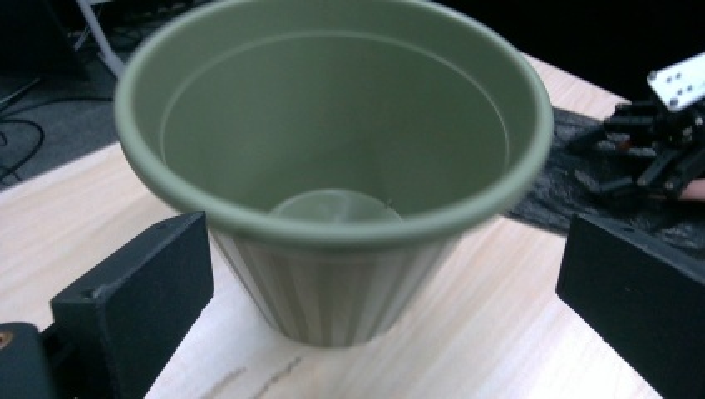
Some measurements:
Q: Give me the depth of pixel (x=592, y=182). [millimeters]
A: 425 mm.
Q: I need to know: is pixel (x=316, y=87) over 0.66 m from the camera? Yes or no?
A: No.
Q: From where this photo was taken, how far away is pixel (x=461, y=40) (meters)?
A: 0.242 m.
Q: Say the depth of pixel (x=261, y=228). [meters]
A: 0.124 m.
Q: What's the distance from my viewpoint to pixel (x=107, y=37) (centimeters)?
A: 180.0 cm.
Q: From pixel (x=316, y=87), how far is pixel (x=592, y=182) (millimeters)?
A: 346 mm.
